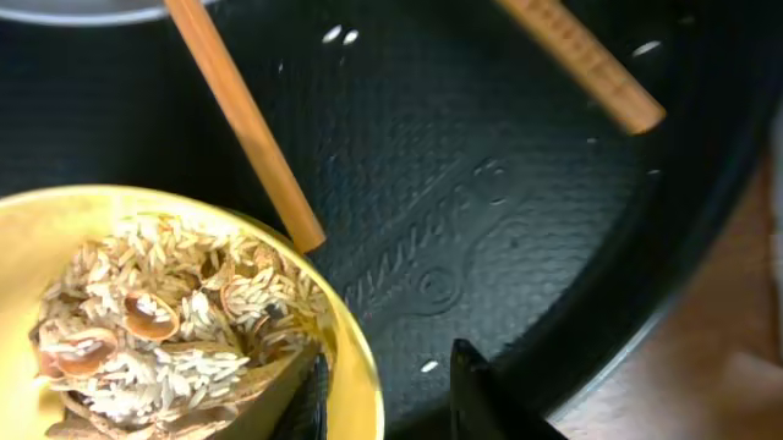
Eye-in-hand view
To reach the round black tray seen at (491, 232), the hand has to go right.
In the gripper frame, the vertical correction needed to align with the round black tray seen at (491, 232) is 0.5cm up.
